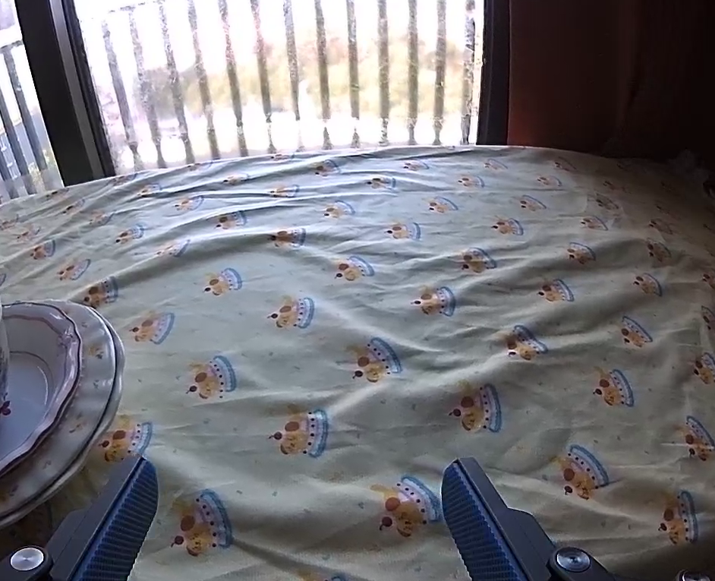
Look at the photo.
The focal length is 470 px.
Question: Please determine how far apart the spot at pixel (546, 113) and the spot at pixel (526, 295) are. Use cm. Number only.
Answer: 42.4

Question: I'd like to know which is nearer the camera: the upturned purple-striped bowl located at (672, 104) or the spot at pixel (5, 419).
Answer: Not in the image.

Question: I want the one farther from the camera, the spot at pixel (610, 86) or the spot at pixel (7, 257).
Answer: spot at pixel (610, 86)

